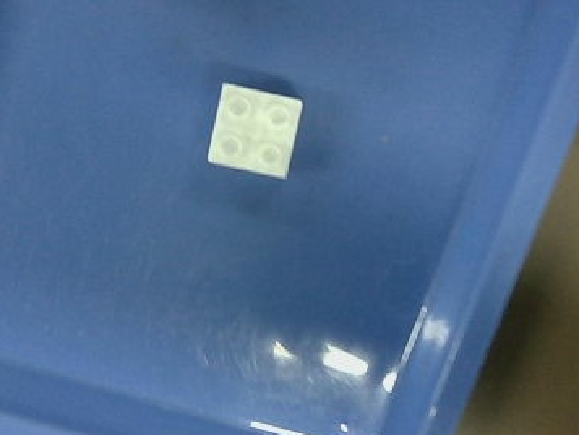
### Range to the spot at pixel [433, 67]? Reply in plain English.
In this image, the depth of the spot at pixel [433, 67] is roughly 33.0 cm.

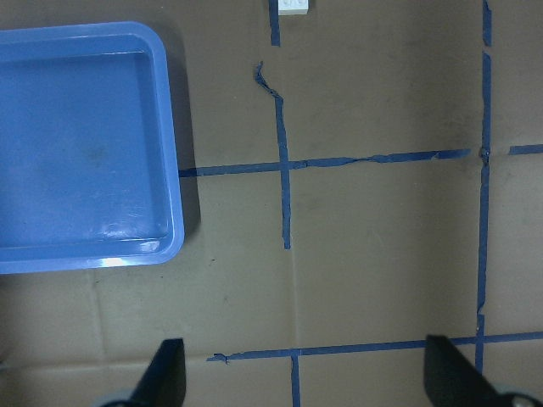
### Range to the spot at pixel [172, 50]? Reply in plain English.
In this image, the depth of the spot at pixel [172, 50] is roughly 44.2 cm.

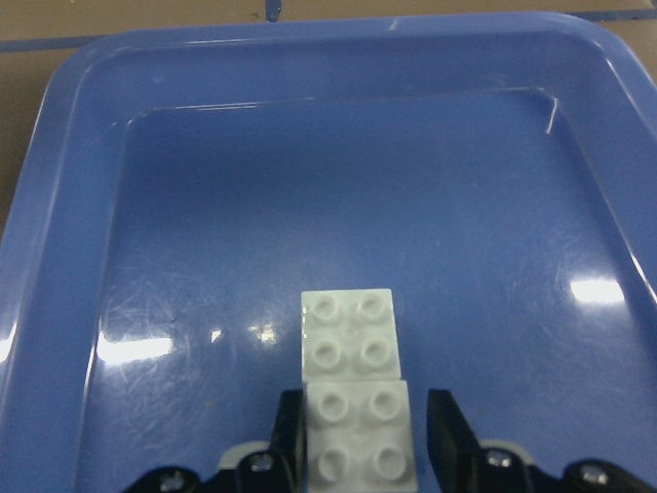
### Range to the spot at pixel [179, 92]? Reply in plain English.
In this image, the depth of the spot at pixel [179, 92] is roughly 23.4 cm.

